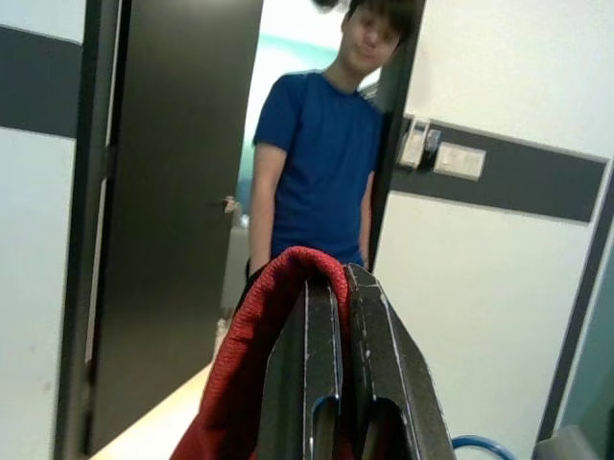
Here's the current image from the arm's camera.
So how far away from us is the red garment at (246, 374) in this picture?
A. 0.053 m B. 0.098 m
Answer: B
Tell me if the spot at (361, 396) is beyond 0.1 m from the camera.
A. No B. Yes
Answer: A
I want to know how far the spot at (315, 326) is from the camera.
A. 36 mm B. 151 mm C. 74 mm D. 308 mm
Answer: C
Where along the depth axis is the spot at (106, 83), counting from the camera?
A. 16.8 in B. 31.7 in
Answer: B
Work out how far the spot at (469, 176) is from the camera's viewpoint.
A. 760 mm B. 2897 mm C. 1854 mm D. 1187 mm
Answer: D
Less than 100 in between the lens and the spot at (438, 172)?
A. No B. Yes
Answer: B
